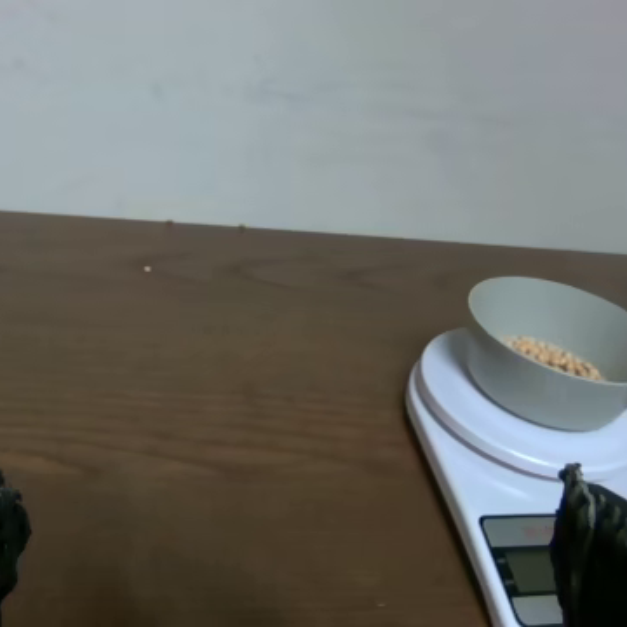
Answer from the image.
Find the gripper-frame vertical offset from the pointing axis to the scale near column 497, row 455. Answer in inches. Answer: 5.3 inches down
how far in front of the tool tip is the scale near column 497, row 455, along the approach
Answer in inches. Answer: 7.0 inches
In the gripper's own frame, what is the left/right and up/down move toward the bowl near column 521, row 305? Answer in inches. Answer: 6.3 inches to the right and 3.8 inches down
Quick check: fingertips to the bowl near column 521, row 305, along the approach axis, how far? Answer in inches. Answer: 11.3 inches
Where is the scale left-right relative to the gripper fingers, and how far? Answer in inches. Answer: 4.5 inches to the right
